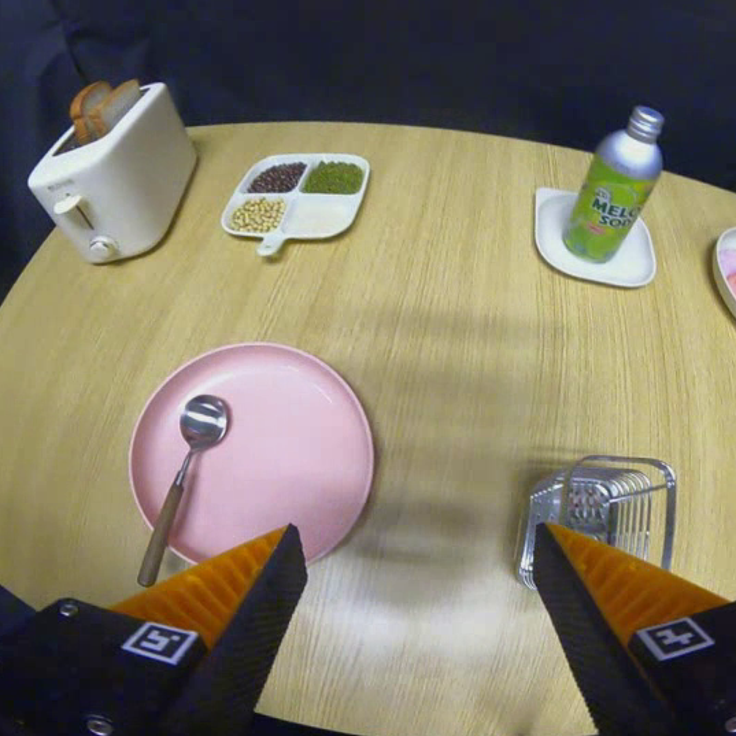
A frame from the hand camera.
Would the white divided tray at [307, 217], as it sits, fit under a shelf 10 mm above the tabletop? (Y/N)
N
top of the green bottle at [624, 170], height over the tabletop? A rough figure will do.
Its top is 194 mm up.
